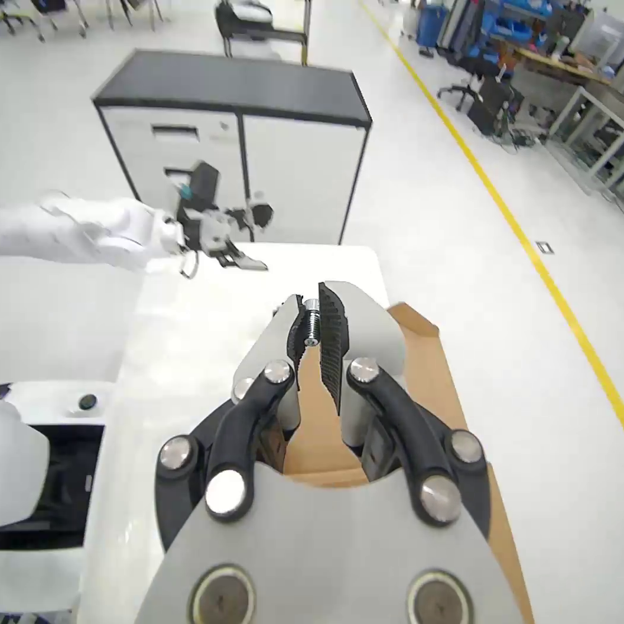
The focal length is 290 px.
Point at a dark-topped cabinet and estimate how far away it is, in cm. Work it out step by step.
Position in the image: (234, 142)
Opposite edges: (102, 125), (360, 163)
Span in the image = sqrt((360 - 102)**2 + (163 - 125)**2) = 261 px
Actual span ~ 73.1 cm
Distance from the camera = focal length * actual span / span in the image = 290 * 73.1 / 261 = 81.2 cm
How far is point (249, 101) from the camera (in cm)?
75.8
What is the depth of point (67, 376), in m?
1.122
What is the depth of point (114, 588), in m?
0.371
